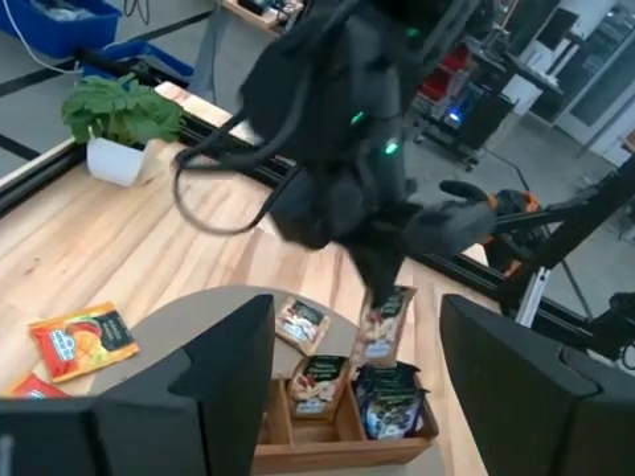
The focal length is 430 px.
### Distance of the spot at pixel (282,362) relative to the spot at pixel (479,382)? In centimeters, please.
42.1 cm

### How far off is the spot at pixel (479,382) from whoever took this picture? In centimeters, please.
8.5 cm

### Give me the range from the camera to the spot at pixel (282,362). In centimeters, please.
48.5 cm

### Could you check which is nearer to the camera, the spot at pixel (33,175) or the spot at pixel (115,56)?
the spot at pixel (33,175)

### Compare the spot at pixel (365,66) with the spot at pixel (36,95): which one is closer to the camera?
the spot at pixel (365,66)

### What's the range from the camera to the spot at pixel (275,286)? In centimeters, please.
57.2 cm

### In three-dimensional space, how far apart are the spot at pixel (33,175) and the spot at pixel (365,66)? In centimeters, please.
45.4 cm

